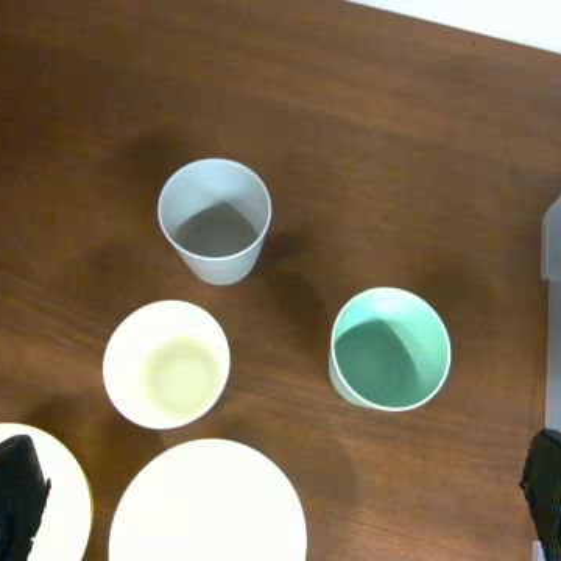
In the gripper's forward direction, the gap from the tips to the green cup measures 26.2 cm.
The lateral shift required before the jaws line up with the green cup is 7.9 cm to the right.
